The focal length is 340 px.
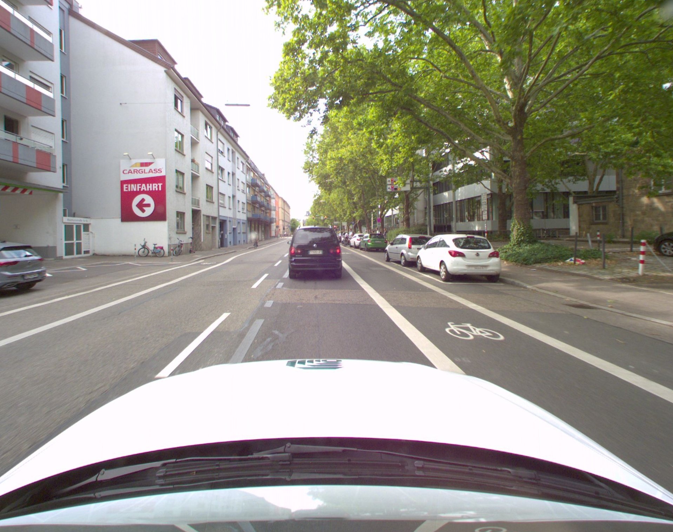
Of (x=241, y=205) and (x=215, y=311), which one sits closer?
(x=215, y=311)

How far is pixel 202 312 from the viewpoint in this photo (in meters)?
6.50

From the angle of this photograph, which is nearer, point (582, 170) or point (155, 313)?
point (155, 313)

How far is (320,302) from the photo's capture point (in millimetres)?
7391

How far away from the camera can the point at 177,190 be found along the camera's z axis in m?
22.5

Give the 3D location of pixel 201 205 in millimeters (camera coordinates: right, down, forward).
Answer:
(-11668, -5022, 27810)

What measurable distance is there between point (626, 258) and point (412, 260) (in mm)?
7634

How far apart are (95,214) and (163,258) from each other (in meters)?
5.64

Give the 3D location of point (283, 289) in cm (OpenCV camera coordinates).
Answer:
(-145, 59, 908)

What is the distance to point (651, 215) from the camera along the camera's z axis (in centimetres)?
2525

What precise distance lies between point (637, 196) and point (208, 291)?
30.9 metres

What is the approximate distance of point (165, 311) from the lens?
21.7 feet

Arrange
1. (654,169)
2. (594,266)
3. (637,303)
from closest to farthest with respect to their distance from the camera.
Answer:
1. (637,303)
2. (594,266)
3. (654,169)

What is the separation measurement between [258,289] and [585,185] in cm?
4519

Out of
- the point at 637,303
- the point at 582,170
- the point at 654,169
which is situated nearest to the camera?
the point at 637,303

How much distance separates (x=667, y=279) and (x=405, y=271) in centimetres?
708

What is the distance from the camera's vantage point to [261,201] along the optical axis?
6003cm

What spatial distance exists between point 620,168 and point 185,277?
26.1 metres

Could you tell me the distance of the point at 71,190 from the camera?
20.5 metres

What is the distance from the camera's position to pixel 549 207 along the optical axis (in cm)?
4106

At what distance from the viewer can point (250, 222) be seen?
51845 millimetres

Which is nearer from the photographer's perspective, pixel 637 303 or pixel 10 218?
pixel 637 303

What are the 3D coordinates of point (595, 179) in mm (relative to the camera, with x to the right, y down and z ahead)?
(23938, -8077, 33220)
